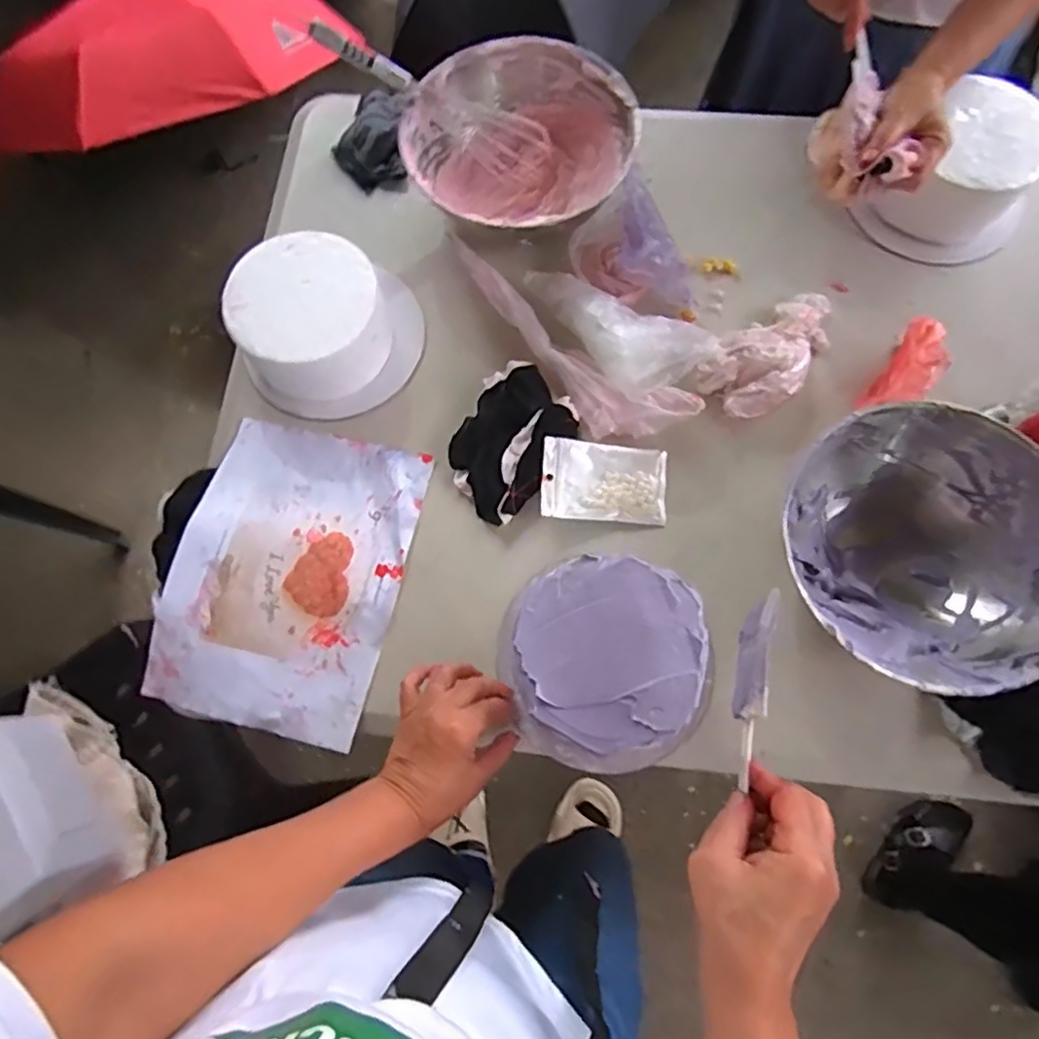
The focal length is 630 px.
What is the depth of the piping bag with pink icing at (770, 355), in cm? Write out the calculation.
Edge pixels: (694, 388), (830, 308)
True size ~ 16.2 cm
Size in pixels = sqrt((830 - 694)**2 + (388 - 308)**2) = 158 px
Depth = focal length * true size / size in pixels = 630 * 16.2 / 158 = 64.6 cm
